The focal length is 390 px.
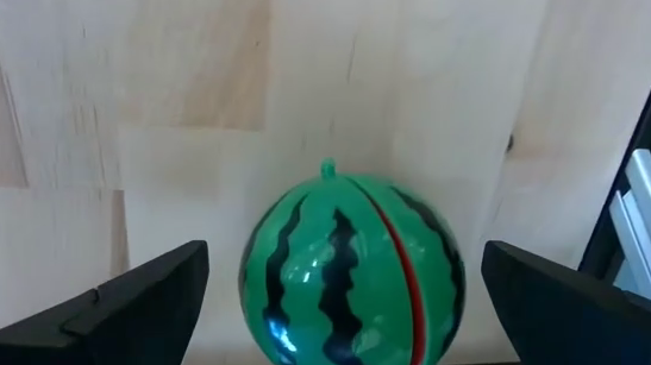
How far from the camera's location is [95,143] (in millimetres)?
120

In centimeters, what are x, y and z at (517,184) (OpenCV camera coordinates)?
(7.6, 0.1, 15.3)

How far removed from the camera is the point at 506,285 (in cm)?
9.8

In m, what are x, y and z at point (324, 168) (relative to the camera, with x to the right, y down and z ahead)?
(0.000, -0.005, 0.127)

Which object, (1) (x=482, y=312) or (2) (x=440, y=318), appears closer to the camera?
(2) (x=440, y=318)

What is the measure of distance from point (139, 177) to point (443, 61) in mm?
108

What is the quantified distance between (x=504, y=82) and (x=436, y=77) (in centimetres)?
2.6

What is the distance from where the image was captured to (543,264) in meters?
0.09

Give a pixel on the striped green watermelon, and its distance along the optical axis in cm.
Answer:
(350, 287), 9.2 cm

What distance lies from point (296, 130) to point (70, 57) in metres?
0.07

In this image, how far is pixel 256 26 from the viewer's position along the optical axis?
116 mm

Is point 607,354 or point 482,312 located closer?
point 607,354

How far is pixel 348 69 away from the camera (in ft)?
0.41

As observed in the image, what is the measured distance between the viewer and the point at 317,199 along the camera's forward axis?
10.1 centimetres

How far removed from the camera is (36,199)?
123mm

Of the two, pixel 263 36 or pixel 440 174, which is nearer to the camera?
pixel 263 36

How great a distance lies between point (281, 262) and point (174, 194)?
2.18 inches

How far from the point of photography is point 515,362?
0.19 m
